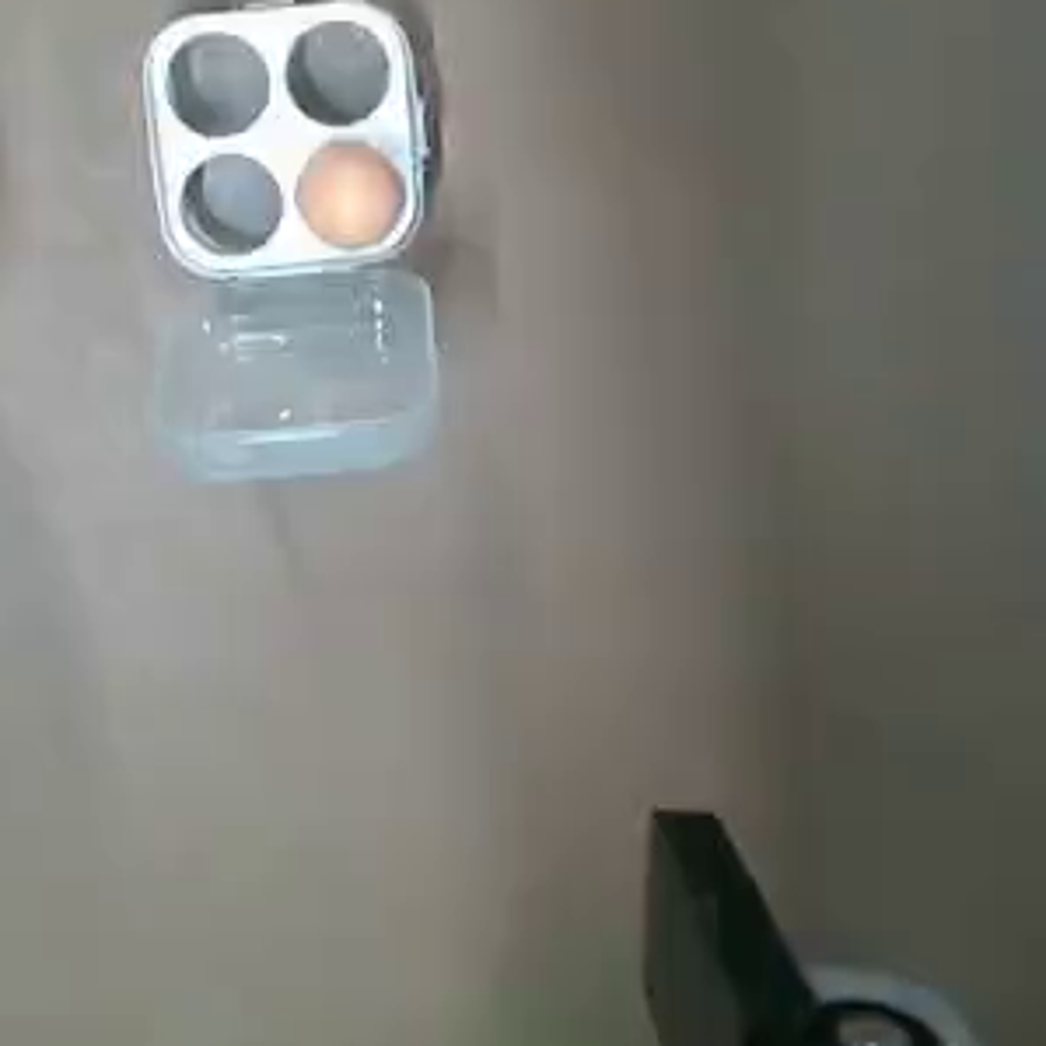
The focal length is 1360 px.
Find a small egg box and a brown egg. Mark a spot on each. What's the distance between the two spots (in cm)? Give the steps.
Small egg box: pixel (257, 89), depth ≈ 53.0 cm
Brown egg: pixel (348, 187), depth ≈ 50.9 cm
Difference across the image ≈ 5.4 cm
Depth difference = 53.0 − 50.9 = 2.1 cm
Distance = √(difference across the image² + depth difference²) = √(5.4² + 2.1²) = 5.8 cm
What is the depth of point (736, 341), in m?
0.57
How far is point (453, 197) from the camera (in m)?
0.56
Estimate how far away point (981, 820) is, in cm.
62.1
